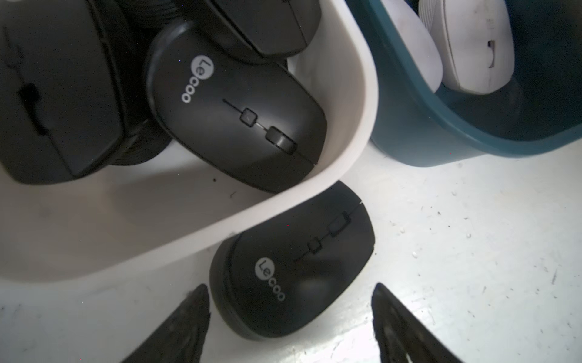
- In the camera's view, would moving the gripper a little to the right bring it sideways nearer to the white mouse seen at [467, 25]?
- yes
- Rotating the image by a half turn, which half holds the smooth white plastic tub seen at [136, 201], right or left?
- right
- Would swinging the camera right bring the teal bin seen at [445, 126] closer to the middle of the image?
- yes
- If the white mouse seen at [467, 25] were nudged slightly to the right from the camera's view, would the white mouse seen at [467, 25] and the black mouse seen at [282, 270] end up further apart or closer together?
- further apart
